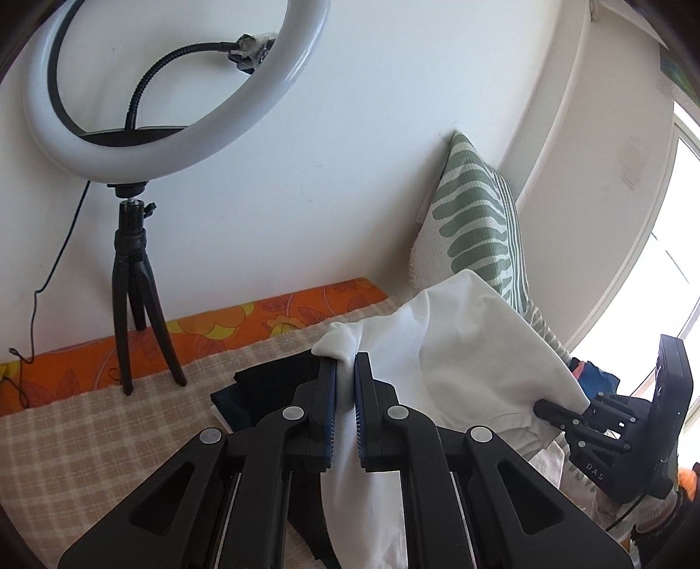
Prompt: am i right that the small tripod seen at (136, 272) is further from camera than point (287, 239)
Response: no

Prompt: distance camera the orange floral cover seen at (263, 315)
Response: 16.4 inches

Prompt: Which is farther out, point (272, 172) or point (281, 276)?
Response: point (281, 276)

